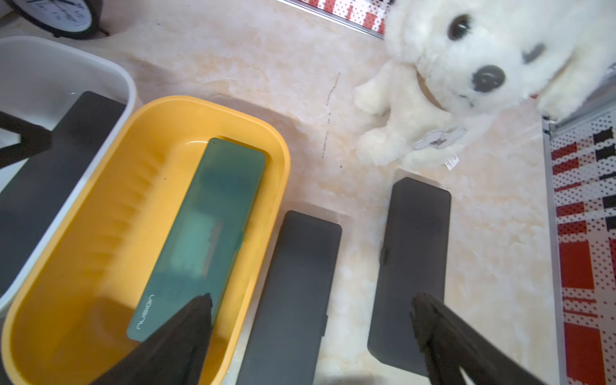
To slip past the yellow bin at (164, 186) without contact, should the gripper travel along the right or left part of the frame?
Right

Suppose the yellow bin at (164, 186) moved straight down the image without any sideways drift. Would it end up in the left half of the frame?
Yes

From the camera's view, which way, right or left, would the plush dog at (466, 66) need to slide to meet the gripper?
Left

